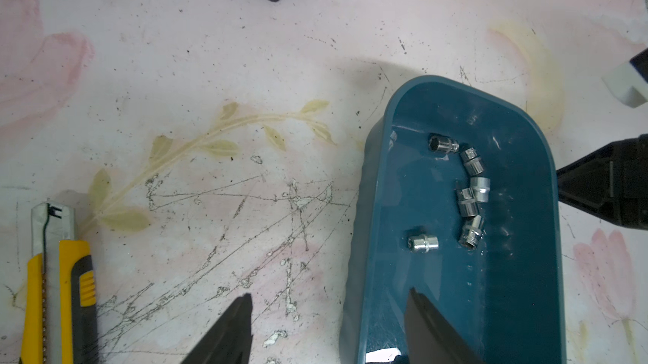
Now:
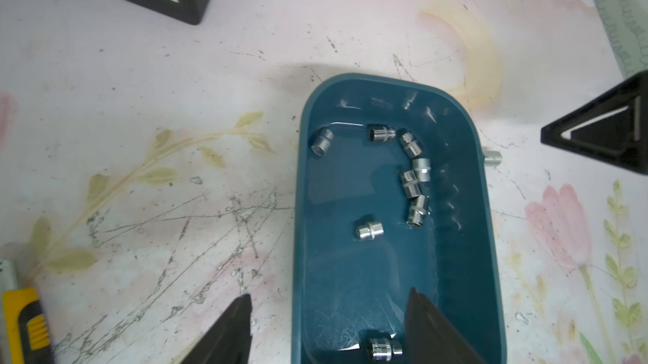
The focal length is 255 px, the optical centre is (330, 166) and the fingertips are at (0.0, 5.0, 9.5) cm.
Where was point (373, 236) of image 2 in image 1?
[427, 249]
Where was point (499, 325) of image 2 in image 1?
out of view
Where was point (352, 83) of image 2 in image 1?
[435, 87]
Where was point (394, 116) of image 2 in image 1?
[456, 129]
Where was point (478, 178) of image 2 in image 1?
[550, 206]
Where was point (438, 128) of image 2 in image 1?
[500, 149]
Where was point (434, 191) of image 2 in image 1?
[489, 214]
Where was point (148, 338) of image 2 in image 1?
[191, 315]
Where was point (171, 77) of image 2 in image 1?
[244, 50]
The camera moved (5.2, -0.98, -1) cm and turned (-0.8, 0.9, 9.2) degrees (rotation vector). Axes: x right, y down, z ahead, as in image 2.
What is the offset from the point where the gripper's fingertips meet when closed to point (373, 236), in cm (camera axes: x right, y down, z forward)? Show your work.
Same point in image 1: (427, 249)
Lens distortion: small
With the camera's turn undone = (427, 249) rotated by (0.8, -0.9, -9.2) degrees = (434, 229)
Disparity in x = 434 − 373 = 61 px
Pixels from centre = 434 − 330 = 104 px
Depth = (focal length × move right − pixels from centre × move ahead) ÷ disparity = (255 × 5.2 − 104 × (-1)) ÷ 61 = (1326 − (-104)) ÷ 61 = 1430 ÷ 61 = 23.4 cm
Right of the camera ≈ 4.0 cm
Down from the camera ≈ 6.0 cm
Offset = (right, down, depth) − fingertips = (4.0, 6.0, 23.4) − (0.0, 5.0, 9.5) = (4.0, 1.0, 13.9) cm
Would the fingertips close on that exact spot? no
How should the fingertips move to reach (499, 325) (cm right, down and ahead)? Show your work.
Same point in image 1: out of view, so can't triangulate
Estimated depth ≈ 19.8 cm
Right of the camera ≈ 13.2 cm
Down from the camera ≈ 11.6 cm
Offset = (right, down, depth) − fingertips = (13.2, 11.6, 19.8) − (0.0, 5.0, 9.5) = (13.2, 6.6, 10.3) cm
Would the fingertips close on that exact spot? no
